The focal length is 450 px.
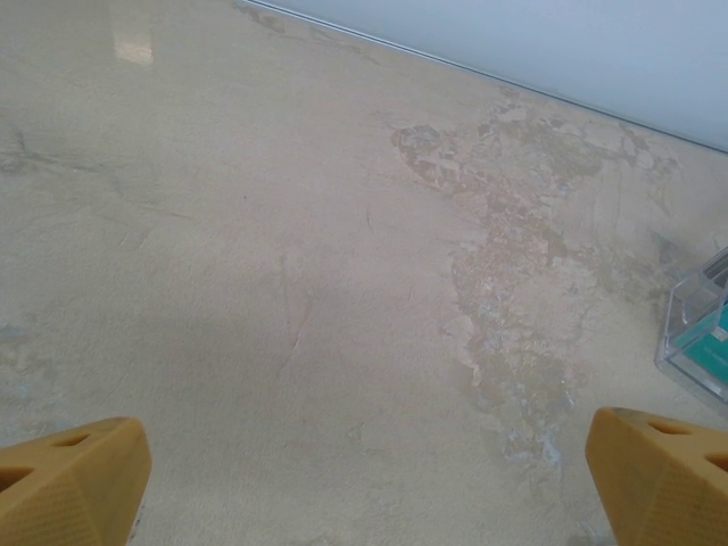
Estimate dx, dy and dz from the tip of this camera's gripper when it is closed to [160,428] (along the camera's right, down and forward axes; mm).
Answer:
(-95, 41, 115)

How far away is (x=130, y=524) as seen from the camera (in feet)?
0.29

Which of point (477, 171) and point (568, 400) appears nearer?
point (568, 400)

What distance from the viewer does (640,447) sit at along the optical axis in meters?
0.07

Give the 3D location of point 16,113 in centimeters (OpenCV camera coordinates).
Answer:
(-21.8, -10.0, 27.9)

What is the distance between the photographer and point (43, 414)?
0.646ft

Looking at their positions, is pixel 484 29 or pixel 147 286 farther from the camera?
pixel 484 29

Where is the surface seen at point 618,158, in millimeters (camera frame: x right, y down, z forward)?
(292, -126, 496)

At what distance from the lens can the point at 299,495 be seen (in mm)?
212

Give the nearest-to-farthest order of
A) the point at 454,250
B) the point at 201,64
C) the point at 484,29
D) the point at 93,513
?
the point at 93,513
the point at 454,250
the point at 201,64
the point at 484,29

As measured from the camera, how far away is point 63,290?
229 millimetres

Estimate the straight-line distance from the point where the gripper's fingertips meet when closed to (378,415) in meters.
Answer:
0.16

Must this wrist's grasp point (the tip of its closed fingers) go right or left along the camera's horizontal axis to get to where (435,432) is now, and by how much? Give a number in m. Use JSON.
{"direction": "right", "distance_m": 0.042}

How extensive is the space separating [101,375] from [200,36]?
0.30 meters

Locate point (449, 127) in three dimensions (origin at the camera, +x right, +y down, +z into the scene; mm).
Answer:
(87, -136, 423)

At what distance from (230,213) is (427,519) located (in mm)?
212

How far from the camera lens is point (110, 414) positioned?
0.20 metres

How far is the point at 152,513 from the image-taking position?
0.19 m

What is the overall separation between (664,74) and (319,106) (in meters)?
0.51

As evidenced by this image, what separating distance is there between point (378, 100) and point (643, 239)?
11.29 inches

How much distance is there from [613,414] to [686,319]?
13.03 inches

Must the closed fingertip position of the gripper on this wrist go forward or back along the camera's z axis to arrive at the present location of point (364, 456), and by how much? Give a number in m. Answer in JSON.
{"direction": "forward", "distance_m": 0.137}

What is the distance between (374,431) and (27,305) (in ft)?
0.62

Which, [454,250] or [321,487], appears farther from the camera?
[454,250]

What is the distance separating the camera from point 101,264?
24.3 centimetres

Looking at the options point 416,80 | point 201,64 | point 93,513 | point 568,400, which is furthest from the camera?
point 416,80

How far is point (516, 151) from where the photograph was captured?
0.44 meters
